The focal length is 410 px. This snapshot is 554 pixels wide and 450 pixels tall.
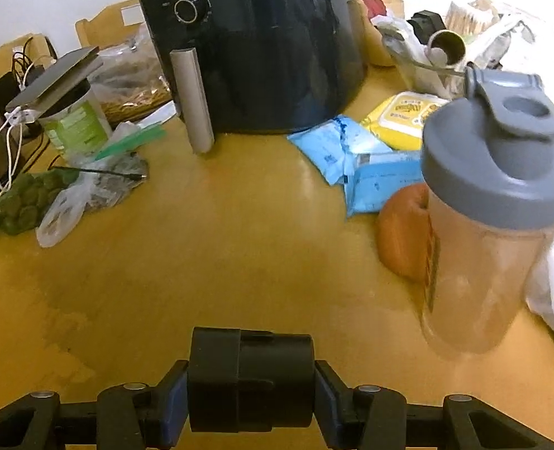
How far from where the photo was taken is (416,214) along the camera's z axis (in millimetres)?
308

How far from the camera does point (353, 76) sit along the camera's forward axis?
0.547 meters

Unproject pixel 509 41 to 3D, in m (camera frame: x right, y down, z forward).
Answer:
(0.261, -0.212, 0.386)

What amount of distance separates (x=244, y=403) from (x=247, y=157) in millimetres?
433

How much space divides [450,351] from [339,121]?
0.318 m

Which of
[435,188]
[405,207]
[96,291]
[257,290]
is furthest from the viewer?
[96,291]

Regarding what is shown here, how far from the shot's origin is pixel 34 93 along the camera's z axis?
19.30 inches

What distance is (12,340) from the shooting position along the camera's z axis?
0.377 m

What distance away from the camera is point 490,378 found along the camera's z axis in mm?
266

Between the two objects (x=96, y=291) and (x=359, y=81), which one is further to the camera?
(x=359, y=81)

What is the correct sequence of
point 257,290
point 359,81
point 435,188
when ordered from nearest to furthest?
point 435,188, point 257,290, point 359,81

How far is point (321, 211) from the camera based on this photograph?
424 mm

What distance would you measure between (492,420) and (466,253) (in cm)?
14.5

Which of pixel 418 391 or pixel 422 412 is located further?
pixel 418 391

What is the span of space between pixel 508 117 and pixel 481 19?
415mm

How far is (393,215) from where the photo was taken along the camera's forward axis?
1.055 ft

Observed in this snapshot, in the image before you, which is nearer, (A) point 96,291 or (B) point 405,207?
(B) point 405,207

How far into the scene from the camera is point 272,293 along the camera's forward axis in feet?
1.187

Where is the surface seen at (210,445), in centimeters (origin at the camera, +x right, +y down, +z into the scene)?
(-4.7, 15.9, 27.1)

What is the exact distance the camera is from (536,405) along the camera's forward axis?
9.47 inches

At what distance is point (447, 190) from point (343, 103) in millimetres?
375

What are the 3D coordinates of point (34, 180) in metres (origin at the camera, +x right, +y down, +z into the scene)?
(-0.341, -0.071, 0.521)

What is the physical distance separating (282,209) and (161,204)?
5.90 inches
